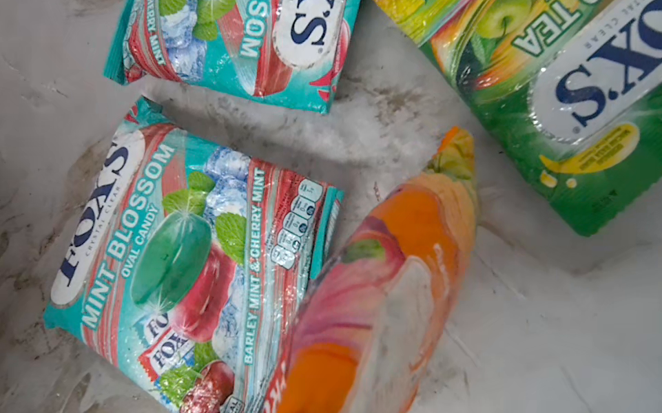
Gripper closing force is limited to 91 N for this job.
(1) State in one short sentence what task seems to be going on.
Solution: The robot or gripper seems to be picking up or sorting packets of candy.
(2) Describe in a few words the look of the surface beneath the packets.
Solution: Pale grey with brownish marbled smudges
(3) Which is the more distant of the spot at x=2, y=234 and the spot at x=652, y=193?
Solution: The spot at x=2, y=234
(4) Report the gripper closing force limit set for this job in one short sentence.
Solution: The gripper closing force is limited to 91 N.
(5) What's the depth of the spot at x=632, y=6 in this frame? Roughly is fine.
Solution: Approx. 190 mm
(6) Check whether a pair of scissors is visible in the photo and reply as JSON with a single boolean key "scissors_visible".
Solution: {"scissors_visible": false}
